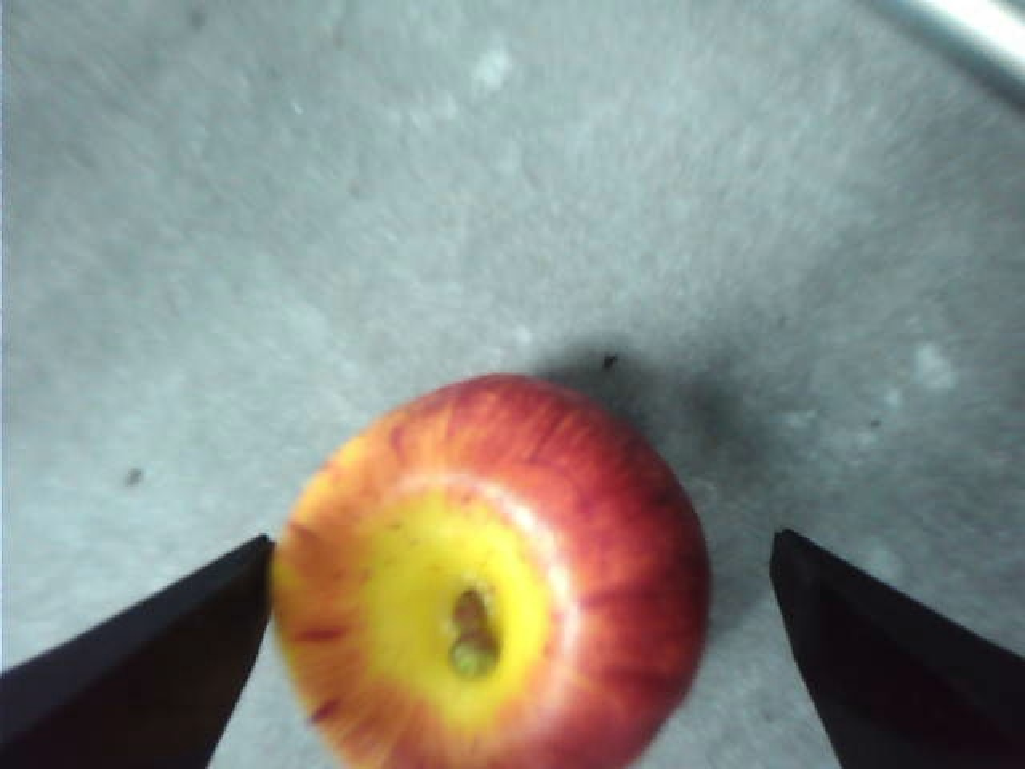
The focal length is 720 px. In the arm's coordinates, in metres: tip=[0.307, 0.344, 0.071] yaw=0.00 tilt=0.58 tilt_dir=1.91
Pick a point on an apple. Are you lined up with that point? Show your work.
Apple: pixel (494, 596)
Going straight down, the gripper lands at: (531, 555)
Gap right in the picture ≈ -0.001 m
Gap up in the picture ≈ -0.005 m
Picture right, in the arm's axes = (cos(yaw), sin(yaw)) = (cos(0.00), sin(0.00)) = (1.000, 0.000)
Picture up, in the arm's axes = (-sin(yaw), cos(yaw)) = (0.000, 1.000)
Move = gap right * picture right + gap up * picture up = -0.001 * (1.000, 0.000) + (-0.005) * (0.000, 1.000) = (-0.001, -0.005) m
Target = tip + move = (0.307, 0.344) + (-0.001, -0.005) = (0.306, 0.339) m
Length of the move = sqrt((-0.001)^2 + (-0.005)^2) = 0.005 m
Lined up (within 0.02 m)? 0.005 < 0.02, so yes
